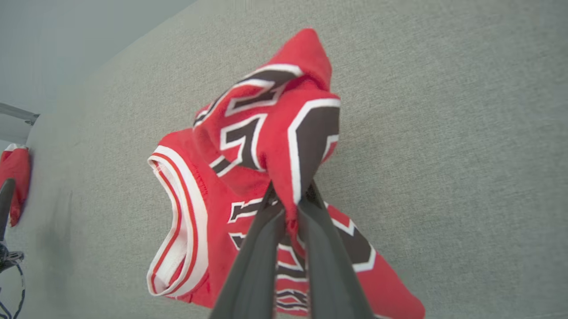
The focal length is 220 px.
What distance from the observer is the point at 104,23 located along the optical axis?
2.036ft

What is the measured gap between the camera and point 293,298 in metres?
0.124

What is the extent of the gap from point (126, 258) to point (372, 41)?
15.12 inches

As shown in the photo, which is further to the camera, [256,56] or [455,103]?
[256,56]

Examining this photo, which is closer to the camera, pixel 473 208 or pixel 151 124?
pixel 473 208

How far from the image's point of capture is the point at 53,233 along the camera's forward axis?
13.94 inches

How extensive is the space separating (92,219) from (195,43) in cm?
30.1

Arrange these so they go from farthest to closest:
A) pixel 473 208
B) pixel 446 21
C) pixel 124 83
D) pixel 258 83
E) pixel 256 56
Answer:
pixel 124 83 → pixel 256 56 → pixel 446 21 → pixel 473 208 → pixel 258 83

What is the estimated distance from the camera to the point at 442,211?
0.164 meters

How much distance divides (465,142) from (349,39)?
5.56 inches

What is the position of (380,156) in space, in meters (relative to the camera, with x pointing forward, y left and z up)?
(0.184, -0.083, 0.002)

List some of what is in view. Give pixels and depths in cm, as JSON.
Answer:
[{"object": "garment", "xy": [248, 177], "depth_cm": 11.2}]

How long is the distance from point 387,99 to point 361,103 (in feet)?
0.072

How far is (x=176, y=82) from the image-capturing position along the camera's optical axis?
298 millimetres

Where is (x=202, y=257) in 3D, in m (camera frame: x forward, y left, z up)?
(0.169, 0.063, -0.077)

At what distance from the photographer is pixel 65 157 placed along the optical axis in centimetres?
38.3

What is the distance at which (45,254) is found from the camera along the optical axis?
359mm

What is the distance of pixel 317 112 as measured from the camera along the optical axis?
0.080 metres
